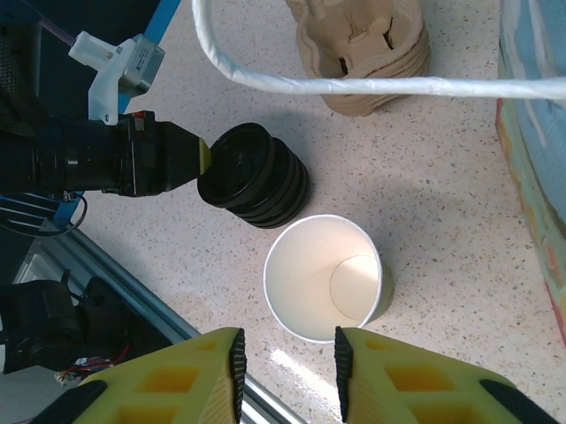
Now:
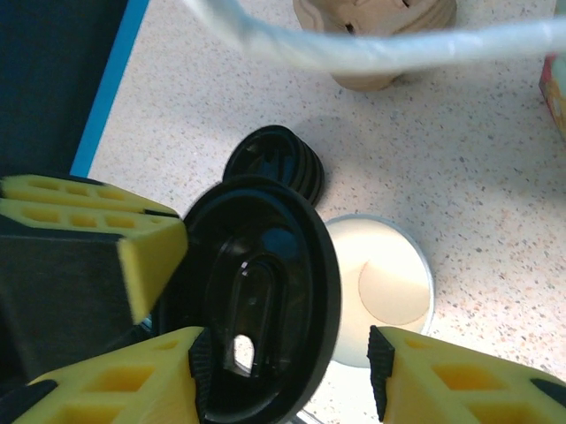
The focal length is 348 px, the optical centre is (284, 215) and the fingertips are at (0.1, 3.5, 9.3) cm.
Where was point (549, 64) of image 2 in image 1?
[499, 109]
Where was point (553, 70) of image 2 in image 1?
[501, 113]
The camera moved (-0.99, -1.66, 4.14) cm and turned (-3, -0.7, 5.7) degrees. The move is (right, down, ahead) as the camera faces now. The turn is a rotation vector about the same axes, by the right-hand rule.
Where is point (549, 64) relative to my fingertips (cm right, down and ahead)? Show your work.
In image 1: (499, 109)
Lens distortion: small
Corrected for the turn = (499, 109) rotated by (3, 0.7, -5.7) degrees = (496, 66)
Disparity in x = 496 - 549 = -53 px
Pixels from centre = 496 - 284 = 212 px
Depth = (focal length * move right - pixels from centre * move ahead) / disparity = (348 * (-0.99) - 212 * 4.14) / (-53) = (-344.52 - 877.68) / (-53) = -1222.2 / (-53) = 23.1 cm
Right of the camera ~ 17.9 cm
Down from the camera ~ -10.1 cm
From the fingertips = (right, down, depth) - fingertips = (17.9, -10.1, 23.1) - (0.1, 3.5, 9.3) = (17.8, -13.6, 13.8) cm
Is that point where the fingertips would close? no
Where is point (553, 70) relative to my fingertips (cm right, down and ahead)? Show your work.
In image 1: (501, 113)
Lens distortion: small
Corrected for the turn = (501, 113) rotated by (3, 0.7, -5.7) degrees = (499, 70)
Disparity in x = 499 - 553 = -54 px
Pixels from centre = 499 - 284 = 215 px
Depth = (focal length * move right - pixels from centre * move ahead) / disparity = (348 * (-0.99) - 215 * 4.14) / (-54) = (-344.52 - 890.1) / (-54) = -1234.62 / (-54) = 22.9 cm
Right of the camera ~ 17.9 cm
Down from the camera ~ -9.8 cm
From the fingertips = (right, down, depth) - fingertips = (17.9, -9.8, 22.9) - (0.1, 3.5, 9.3) = (17.8, -13.3, 13.6) cm
Is that point where the fingertips would close? no
